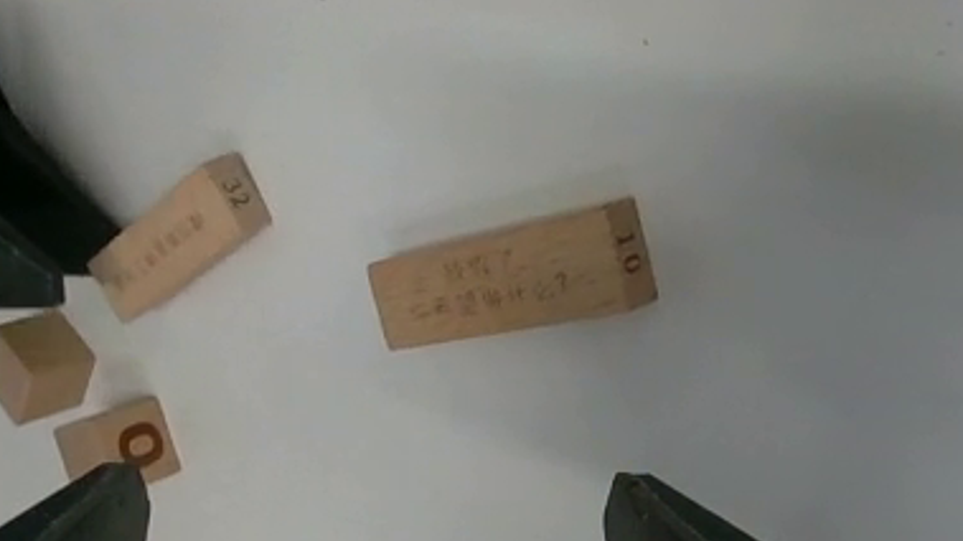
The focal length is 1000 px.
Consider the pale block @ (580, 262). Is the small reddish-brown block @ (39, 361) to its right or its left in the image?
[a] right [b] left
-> b
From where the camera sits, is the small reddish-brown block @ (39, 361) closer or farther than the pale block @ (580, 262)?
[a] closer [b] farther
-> b
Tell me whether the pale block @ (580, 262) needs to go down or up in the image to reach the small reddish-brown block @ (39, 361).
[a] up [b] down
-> b
